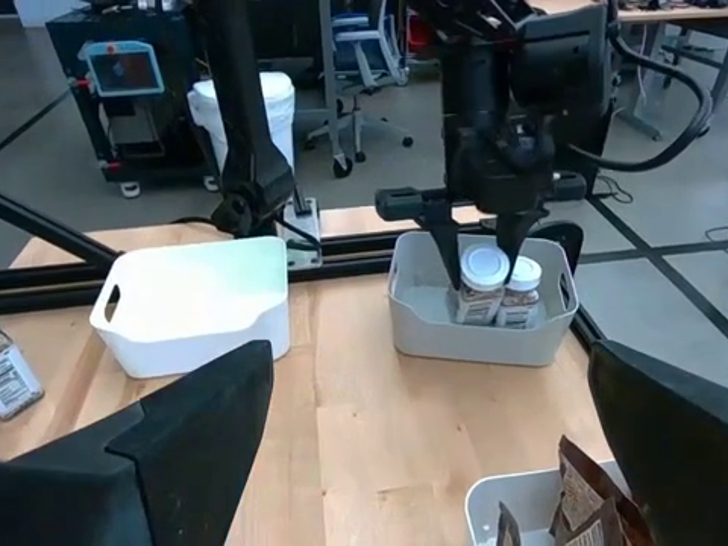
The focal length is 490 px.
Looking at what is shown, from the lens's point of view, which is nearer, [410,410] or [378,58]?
[410,410]

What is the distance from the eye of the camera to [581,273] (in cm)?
203.3

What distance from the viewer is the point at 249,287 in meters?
0.615

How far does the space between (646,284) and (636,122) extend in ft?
6.442

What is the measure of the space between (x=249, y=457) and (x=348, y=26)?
10.164 ft

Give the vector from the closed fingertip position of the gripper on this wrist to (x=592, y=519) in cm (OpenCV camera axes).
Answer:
(12.3, 12.9, 17.8)

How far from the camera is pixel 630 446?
88 mm

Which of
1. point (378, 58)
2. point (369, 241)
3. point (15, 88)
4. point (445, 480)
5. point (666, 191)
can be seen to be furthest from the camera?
point (15, 88)

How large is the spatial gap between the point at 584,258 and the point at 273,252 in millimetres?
1867

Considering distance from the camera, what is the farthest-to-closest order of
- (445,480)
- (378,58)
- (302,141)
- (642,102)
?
(642,102) → (302,141) → (378,58) → (445,480)

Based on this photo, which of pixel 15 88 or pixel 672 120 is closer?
pixel 672 120

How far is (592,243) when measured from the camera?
2.217 m

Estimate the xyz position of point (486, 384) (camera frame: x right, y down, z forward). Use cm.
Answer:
(12.8, 11.6, 50.5)

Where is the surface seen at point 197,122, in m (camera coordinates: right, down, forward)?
(-0.811, -0.740, 2.432)

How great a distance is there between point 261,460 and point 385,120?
335.1 centimetres

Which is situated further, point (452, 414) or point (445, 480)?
point (452, 414)

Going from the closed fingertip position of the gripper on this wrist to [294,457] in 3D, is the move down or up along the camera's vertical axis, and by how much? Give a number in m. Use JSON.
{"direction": "down", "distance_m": 0.149}

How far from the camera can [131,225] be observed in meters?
2.446

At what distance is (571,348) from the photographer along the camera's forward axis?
540 millimetres

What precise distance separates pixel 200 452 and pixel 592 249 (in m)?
2.366

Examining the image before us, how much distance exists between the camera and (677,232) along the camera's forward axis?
225.5cm

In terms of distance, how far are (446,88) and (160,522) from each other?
0.395 meters

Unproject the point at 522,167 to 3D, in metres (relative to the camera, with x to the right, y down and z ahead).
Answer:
(0.121, -0.080, 0.367)

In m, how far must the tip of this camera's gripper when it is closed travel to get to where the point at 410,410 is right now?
0.394

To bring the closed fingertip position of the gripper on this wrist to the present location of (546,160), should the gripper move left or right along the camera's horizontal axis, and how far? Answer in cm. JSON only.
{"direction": "right", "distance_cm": 12.5}

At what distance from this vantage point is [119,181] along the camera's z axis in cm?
277.4

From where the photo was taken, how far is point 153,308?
60.3 cm
